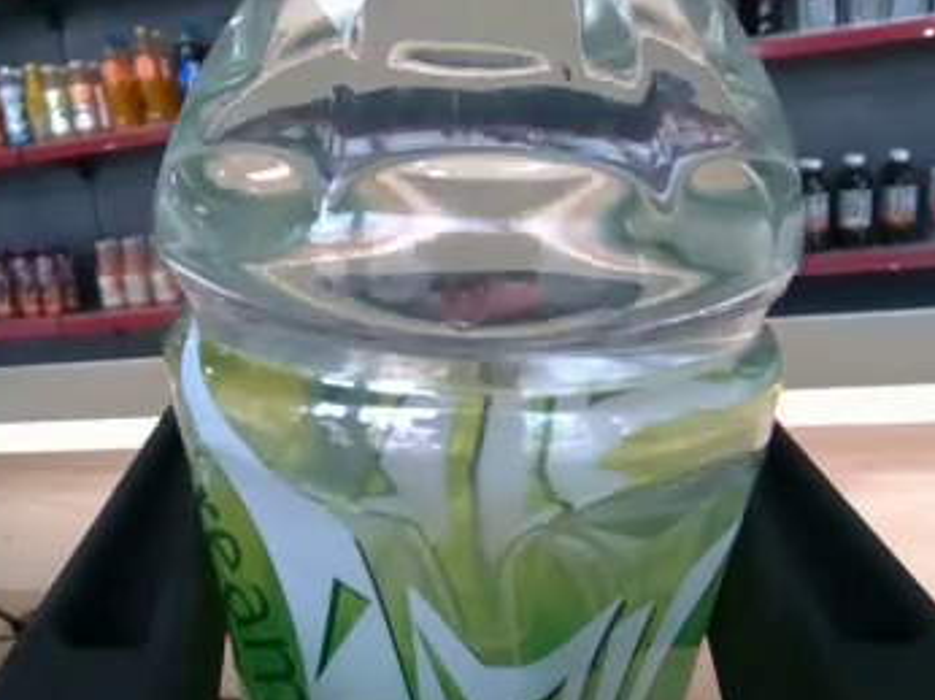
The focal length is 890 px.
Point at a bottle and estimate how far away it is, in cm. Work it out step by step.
Position in the image: (898, 177)
Edges: (899, 150), (899, 241)
Size in the image = 241 − 150 = 91 px
Actual size ≈ 17.0 cm
Depth = focal length × actual size ÷ size in the image = 890 × 17.0 ÷ 91 = 166.3 cm
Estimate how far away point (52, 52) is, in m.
2.07
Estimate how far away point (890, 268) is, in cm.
172.1
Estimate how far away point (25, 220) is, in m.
2.21
